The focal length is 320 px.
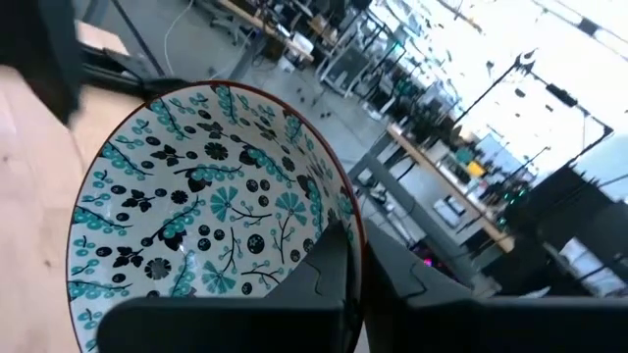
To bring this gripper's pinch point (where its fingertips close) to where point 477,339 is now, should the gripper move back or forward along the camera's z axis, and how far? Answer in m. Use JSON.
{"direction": "back", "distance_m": 0.073}

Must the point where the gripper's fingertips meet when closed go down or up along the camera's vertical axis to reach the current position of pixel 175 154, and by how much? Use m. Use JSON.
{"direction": "up", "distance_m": 0.030}

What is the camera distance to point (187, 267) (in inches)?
6.09

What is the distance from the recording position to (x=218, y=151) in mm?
146

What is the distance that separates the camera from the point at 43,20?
0.097 meters

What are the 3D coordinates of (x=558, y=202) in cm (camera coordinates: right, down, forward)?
(169.9, 16.6, 219.0)

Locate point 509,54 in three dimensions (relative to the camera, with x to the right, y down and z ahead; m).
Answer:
(1.780, -1.141, 2.876)

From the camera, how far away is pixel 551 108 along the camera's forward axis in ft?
8.384

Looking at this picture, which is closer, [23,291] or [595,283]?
[23,291]

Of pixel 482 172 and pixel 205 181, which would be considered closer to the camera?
pixel 205 181

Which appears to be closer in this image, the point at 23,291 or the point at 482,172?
the point at 23,291

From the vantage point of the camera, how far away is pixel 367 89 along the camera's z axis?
13.943ft

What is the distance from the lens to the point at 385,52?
4.123 metres

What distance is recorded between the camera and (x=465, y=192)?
236.5 cm

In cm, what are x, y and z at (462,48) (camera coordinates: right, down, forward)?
(150.0, -133.0, 320.8)

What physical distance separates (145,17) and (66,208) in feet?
10.956

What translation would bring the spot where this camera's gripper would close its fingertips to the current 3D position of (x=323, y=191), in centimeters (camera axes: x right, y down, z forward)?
(-0.8, -1.3, 1.3)

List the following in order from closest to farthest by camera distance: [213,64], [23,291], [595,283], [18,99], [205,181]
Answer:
[205,181] → [23,291] → [18,99] → [595,283] → [213,64]

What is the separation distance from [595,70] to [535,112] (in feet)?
1.602

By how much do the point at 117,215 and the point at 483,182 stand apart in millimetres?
2583

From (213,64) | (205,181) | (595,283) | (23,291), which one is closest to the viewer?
(205,181)

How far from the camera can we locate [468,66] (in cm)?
310.1

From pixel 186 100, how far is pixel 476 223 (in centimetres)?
244.0

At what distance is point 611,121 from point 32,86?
3188 millimetres

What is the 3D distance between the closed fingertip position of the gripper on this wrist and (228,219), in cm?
7.2

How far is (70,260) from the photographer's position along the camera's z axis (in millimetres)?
133

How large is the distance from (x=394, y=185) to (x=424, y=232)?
0.419 m
